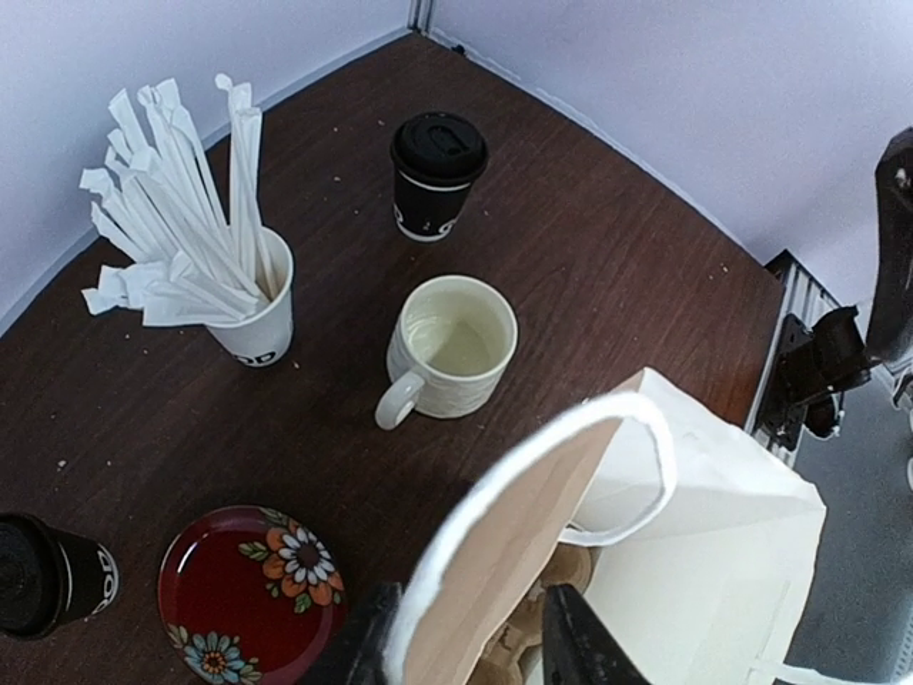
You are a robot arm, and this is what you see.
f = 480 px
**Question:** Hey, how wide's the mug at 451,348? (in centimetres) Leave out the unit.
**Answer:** 8.8

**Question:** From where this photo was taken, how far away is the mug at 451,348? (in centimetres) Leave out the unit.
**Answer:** 44.0

